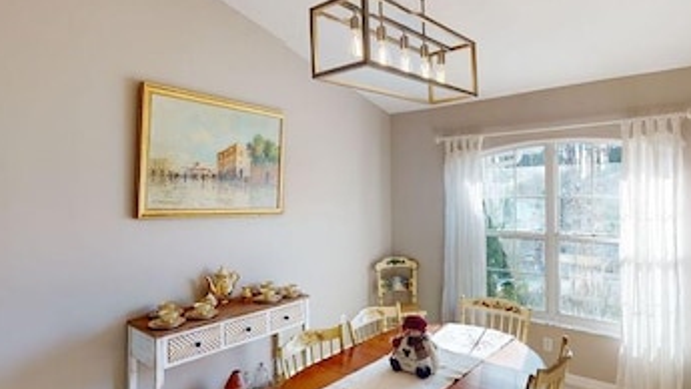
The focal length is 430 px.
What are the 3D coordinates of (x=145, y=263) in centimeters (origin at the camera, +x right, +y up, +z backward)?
(-115, -41, -268)

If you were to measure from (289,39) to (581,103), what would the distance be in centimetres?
228

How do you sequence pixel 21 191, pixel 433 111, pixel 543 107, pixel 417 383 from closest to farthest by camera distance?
pixel 417 383, pixel 21 191, pixel 543 107, pixel 433 111

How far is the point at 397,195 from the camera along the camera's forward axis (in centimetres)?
425

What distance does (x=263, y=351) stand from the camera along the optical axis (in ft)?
10.6

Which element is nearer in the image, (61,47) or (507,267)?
(61,47)

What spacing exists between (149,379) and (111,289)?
59cm

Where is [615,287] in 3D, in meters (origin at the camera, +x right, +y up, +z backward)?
(2.07, -0.70, -3.01)

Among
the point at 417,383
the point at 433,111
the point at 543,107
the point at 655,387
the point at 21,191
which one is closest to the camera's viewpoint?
the point at 417,383

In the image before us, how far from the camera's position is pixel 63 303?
2.39 m

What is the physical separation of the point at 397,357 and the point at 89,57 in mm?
2257

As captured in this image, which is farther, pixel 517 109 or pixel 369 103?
pixel 369 103

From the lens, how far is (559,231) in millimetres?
3276

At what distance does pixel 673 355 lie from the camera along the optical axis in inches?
103

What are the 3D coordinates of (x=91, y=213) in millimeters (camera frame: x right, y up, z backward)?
(-1350, -101, -2482)

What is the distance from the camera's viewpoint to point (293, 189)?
136 inches

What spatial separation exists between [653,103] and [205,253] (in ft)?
10.6

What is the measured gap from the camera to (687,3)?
209 cm

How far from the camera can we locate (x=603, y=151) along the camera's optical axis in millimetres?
3014

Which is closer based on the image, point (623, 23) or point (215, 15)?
point (623, 23)

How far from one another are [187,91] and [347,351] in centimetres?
185

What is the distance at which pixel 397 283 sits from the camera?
4.10 m

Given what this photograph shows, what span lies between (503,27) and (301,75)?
1.60 meters
